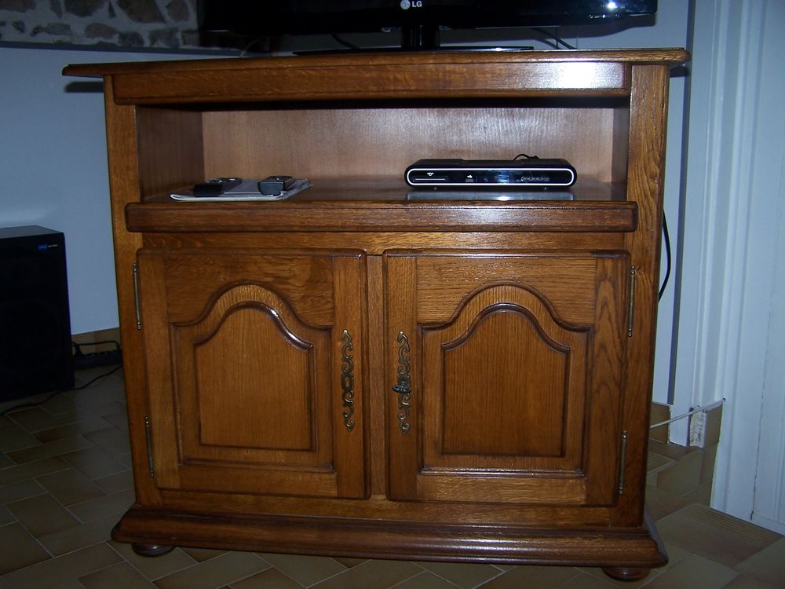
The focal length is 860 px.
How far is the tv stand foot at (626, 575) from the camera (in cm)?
155.1
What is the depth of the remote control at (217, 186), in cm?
151.2
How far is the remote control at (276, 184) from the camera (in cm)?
151.9
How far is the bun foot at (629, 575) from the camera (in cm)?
155.1
